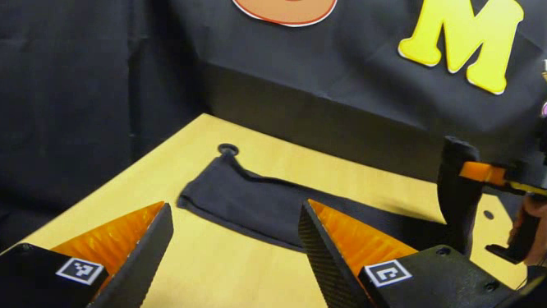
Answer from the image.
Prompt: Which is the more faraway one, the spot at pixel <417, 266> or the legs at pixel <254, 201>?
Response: the legs at pixel <254, 201>

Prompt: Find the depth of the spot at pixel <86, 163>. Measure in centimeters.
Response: 66.7 centimeters

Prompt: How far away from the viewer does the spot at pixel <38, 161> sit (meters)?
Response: 0.526 meters

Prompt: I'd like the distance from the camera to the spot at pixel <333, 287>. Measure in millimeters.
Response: 98 millimeters

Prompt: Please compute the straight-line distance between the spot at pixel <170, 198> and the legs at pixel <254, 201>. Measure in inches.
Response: 6.1 inches

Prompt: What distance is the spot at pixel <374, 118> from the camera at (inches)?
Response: 25.2 inches

